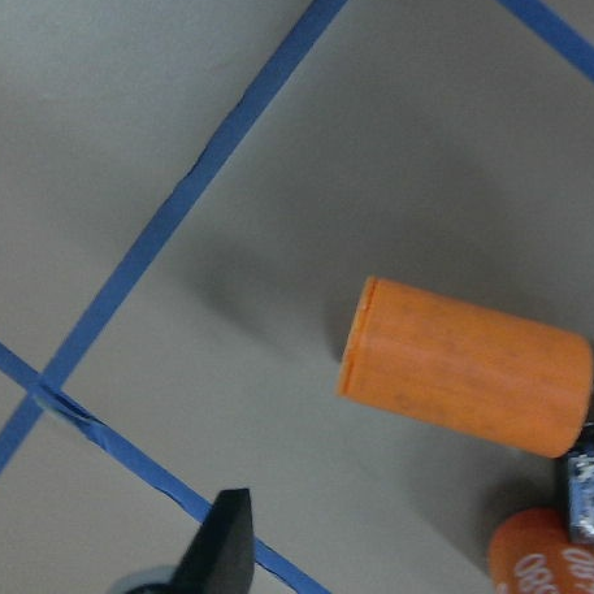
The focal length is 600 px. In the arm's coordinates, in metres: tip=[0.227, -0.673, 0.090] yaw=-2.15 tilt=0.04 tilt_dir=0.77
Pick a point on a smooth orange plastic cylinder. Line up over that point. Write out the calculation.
Smooth orange plastic cylinder: pixel (494, 376)
Going straight down, the gripper lands at: (425, 405)
Error right in the image ~ 0.022 m
Error up in the image ~ 0.023 m
Image right, in the arm's axes = (cos(yaw), sin(yaw)) = (cos(-2.15), sin(-2.15)) = (-0.547, -0.837)
Image up, in the arm's axes = (-sin(yaw), cos(yaw)) = (0.837, -0.547)
Move = error right * image right + error up * image up = 0.022 * (-0.547, -0.837) + 0.023 * (0.837, -0.547) = (0.007, -0.031) m
New position = tip + move = (0.227, -0.673) + (0.007, -0.031) = (0.234, -0.704) m
Length of the move = sqrt(0.007**2 + (-0.031)**2) = 0.032 m
Lined up before moving (within 0.02 m)? 0.032 >= 0.02, so no
